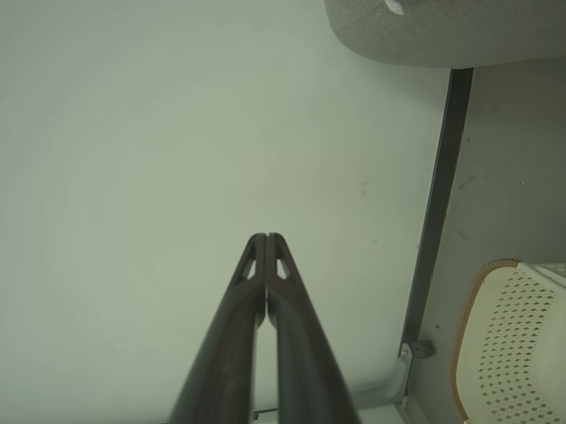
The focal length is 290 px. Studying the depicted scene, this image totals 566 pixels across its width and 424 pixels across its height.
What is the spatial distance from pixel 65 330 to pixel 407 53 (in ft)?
2.865

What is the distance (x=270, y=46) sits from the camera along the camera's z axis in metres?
0.522

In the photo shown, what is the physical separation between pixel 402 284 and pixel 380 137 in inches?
15.83

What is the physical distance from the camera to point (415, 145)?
0.634 meters

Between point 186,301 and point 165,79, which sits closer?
point 165,79

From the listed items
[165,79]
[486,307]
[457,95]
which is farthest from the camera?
[457,95]

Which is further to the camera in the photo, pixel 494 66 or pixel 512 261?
pixel 494 66

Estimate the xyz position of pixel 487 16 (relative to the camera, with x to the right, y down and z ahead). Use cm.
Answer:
(17.0, -16.3, 24.1)

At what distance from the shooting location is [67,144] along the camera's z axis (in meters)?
0.516

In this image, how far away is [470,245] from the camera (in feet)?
2.086

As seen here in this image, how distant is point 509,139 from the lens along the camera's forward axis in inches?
20.90

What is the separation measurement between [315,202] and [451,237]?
13.76 inches

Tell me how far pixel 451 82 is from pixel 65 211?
817 millimetres

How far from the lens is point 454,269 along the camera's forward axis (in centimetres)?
68.4

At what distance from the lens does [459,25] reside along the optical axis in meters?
0.272

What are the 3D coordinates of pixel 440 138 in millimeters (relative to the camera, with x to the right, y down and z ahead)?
(344, -160, 638)

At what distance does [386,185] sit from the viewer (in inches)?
25.84

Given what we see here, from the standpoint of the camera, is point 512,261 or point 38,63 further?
point 38,63

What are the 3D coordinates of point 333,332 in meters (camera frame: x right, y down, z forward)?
(0.145, 0.340, 0.783)

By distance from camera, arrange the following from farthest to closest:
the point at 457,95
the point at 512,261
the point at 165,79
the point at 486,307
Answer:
1. the point at 457,95
2. the point at 165,79
3. the point at 486,307
4. the point at 512,261

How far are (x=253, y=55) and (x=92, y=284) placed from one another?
1.898 feet

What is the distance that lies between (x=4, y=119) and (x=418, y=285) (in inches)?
38.37

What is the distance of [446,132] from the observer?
2.066ft
